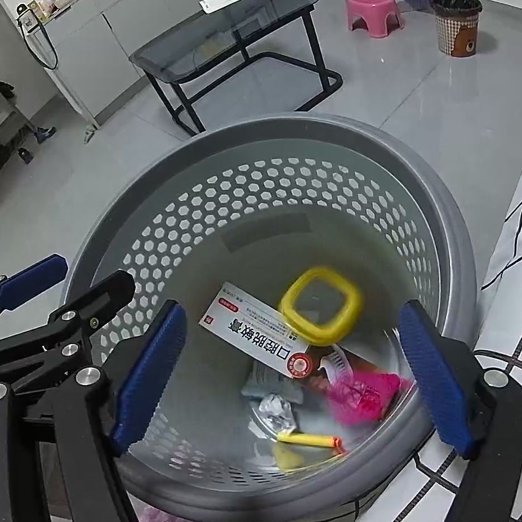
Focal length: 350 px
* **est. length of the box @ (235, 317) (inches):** 4
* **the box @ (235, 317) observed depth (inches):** 13
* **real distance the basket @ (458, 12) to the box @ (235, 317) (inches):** 62
